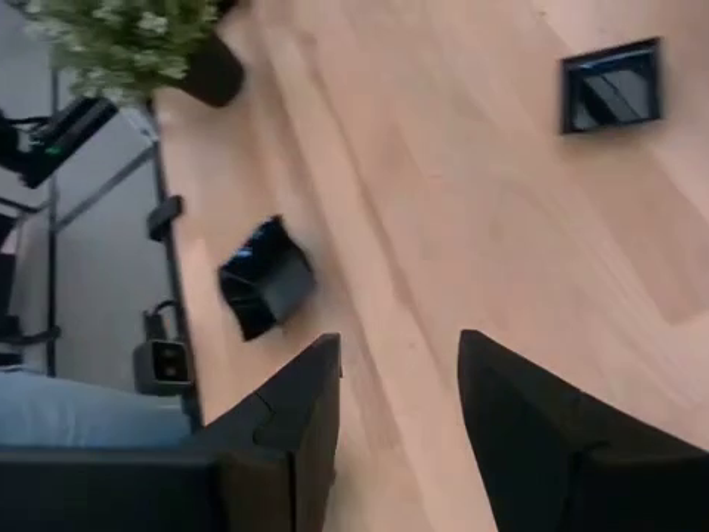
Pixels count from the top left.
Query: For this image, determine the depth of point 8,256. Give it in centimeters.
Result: 226.9 centimetres
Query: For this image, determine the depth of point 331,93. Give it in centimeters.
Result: 47.5 centimetres
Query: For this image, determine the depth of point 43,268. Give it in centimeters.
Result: 225.6 centimetres
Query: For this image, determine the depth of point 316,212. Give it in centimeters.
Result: 44.2 centimetres
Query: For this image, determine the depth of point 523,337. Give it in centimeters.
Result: 32.0 centimetres
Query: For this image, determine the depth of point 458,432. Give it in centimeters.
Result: 32.4 centimetres
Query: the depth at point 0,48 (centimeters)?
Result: 289.5 centimetres
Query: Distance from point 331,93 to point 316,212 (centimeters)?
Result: 12.6 centimetres
